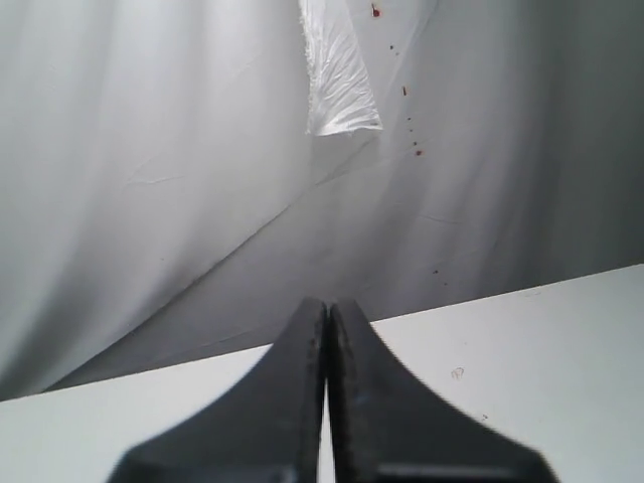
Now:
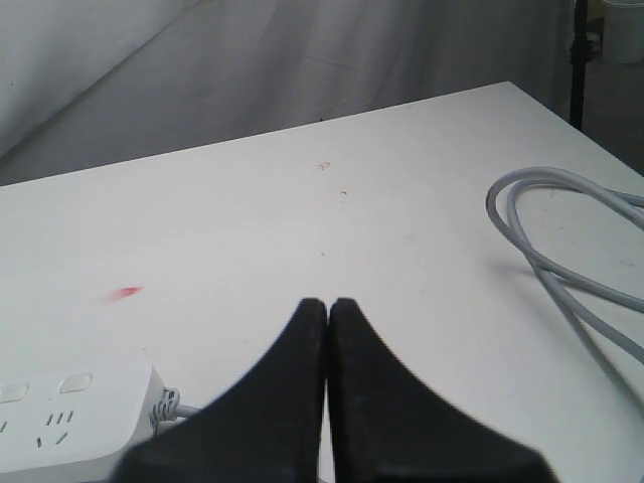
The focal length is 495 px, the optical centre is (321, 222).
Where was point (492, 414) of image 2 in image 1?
out of view
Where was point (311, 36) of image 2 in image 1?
[425, 200]
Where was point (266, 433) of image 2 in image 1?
on the gripper
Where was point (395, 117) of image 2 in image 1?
[525, 306]
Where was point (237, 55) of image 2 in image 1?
[356, 221]
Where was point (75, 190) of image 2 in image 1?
[221, 382]
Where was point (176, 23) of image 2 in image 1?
[302, 199]
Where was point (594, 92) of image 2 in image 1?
out of view
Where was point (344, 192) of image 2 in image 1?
[484, 414]
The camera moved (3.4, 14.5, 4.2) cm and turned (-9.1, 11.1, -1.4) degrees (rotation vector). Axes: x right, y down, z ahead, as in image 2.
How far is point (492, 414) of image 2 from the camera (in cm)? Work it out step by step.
Match in image 1: out of view, so can't triangulate
Depth by eye ≈ 28.9 cm
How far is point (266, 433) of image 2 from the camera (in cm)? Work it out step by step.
Match in image 1: it moves with the camera, so can't triangulate
Depth by eye ≈ 6.1 cm
